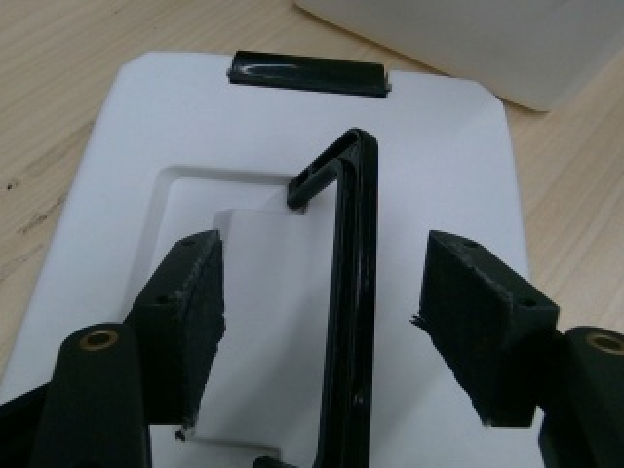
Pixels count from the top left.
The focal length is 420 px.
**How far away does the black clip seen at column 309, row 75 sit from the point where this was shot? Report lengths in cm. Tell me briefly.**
That's 18.5 centimetres.

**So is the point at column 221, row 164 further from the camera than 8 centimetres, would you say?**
Yes.

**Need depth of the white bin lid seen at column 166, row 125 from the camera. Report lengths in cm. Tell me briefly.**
I'd estimate 17.4 centimetres.

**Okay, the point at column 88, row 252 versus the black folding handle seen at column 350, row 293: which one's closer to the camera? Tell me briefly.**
Pretty sure it's the black folding handle seen at column 350, row 293.

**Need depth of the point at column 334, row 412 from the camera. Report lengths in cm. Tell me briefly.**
9.6 centimetres or so.

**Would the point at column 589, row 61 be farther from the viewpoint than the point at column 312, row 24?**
No.

